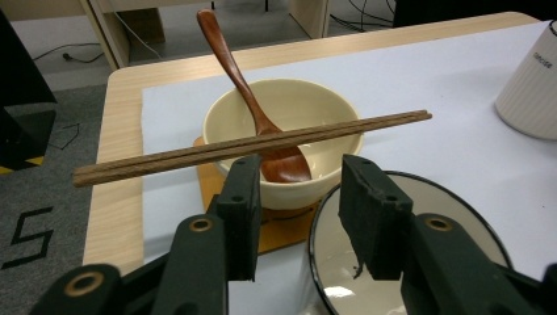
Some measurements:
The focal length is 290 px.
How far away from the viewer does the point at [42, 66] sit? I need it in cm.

~162.8 centimeters.

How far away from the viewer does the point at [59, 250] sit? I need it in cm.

~89.0 centimeters.

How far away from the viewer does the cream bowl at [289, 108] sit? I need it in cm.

~27.0 centimeters.

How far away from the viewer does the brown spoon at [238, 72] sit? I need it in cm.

~24.4 centimeters.

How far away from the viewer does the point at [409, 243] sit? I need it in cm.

~7.1 centimeters.

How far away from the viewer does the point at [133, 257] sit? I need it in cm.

~23.7 centimeters.

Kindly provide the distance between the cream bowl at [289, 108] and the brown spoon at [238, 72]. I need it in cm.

~5.8 centimeters.

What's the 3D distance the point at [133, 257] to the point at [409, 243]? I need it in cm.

~23.5 centimeters.

